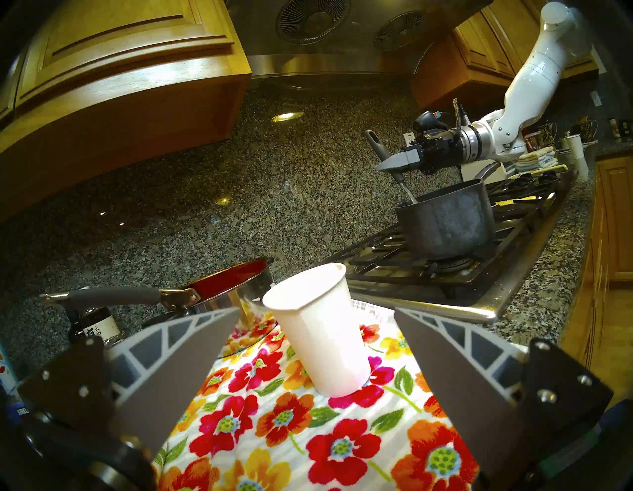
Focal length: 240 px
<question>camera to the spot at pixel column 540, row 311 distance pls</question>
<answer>8.0 in from the camera.</answer>
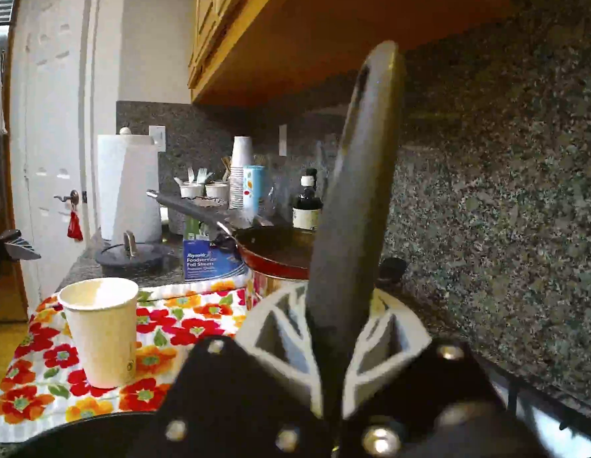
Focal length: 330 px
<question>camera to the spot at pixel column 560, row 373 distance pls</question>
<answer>12.9 in from the camera.</answer>
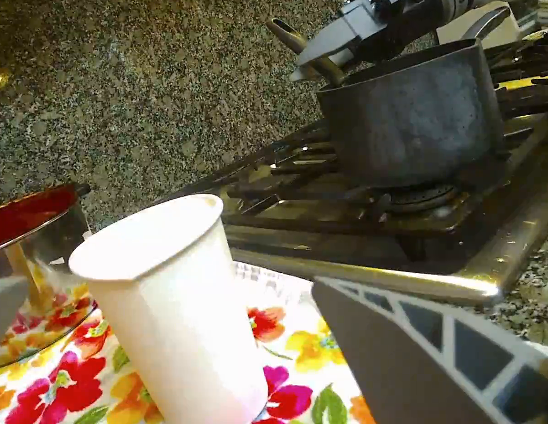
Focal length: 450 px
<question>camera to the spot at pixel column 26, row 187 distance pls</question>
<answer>23.3 in from the camera.</answer>
